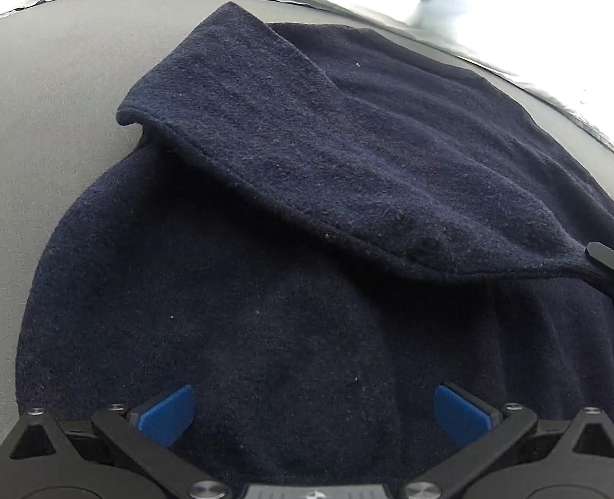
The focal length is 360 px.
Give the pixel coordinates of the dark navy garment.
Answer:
(267, 295)

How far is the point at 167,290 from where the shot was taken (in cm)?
16.7

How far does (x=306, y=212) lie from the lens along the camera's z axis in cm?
17.6

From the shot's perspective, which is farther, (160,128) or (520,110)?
(520,110)

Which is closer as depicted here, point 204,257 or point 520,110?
point 204,257

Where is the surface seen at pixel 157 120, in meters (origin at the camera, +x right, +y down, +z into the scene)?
(-0.077, -0.069, 0.169)

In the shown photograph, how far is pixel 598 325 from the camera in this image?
23.2cm

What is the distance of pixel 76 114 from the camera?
0.26 m

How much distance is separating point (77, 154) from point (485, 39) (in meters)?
0.55

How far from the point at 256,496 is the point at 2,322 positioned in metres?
0.20

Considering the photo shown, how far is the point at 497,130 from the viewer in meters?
0.34

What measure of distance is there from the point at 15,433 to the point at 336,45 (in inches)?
15.99

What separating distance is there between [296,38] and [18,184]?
291 millimetres

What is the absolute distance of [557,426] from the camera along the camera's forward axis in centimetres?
7.3

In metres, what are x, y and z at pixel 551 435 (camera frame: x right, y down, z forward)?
(0.065, 0.047, 0.070)

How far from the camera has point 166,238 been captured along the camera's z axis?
17.9 centimetres

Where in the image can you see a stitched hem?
[329, 233]

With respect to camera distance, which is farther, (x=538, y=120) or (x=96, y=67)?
(x=538, y=120)

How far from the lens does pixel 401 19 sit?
0.45 metres
